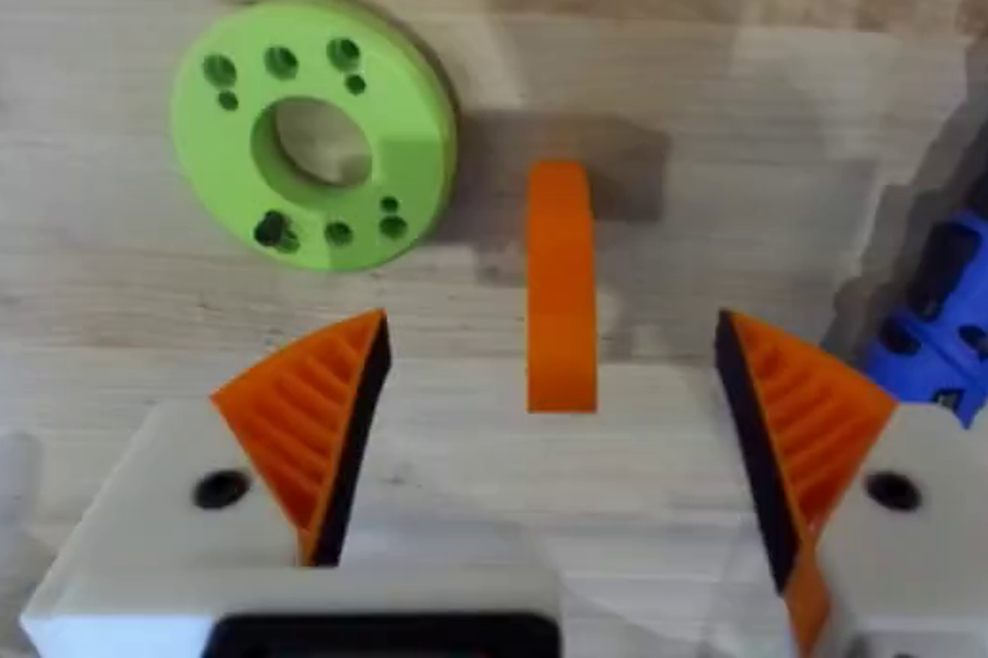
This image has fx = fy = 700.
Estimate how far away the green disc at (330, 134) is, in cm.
22.0
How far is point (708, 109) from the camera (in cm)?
23.6
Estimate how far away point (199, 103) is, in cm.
21.3
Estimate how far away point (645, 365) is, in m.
0.30
